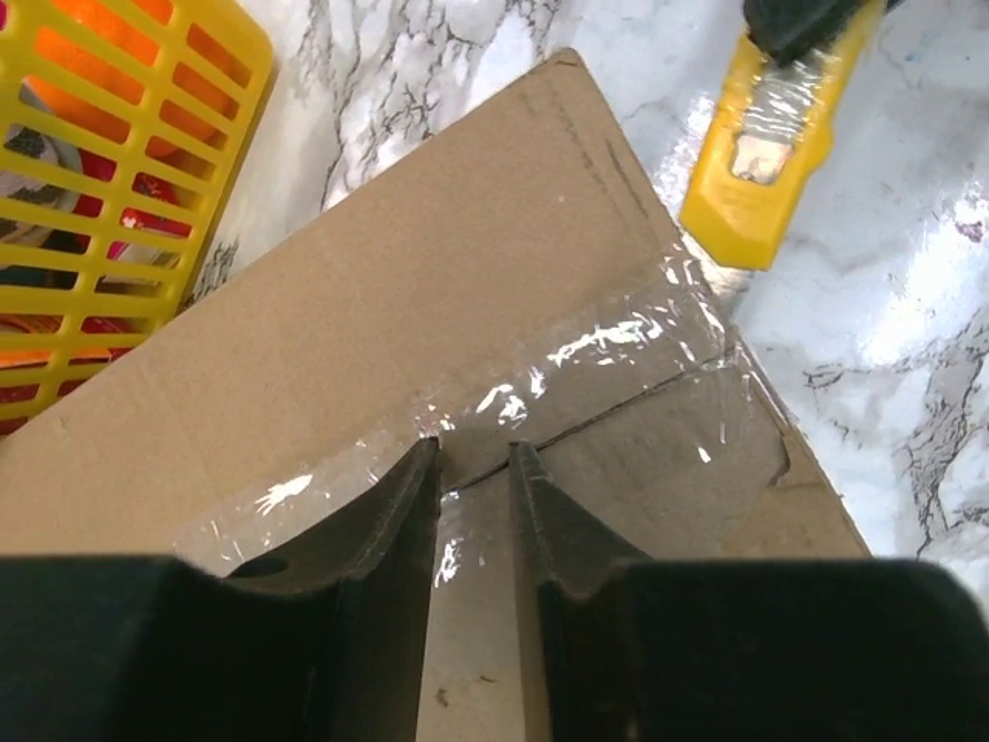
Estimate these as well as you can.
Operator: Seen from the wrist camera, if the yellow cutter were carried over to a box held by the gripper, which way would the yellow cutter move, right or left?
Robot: left
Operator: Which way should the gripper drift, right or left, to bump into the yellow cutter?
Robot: right
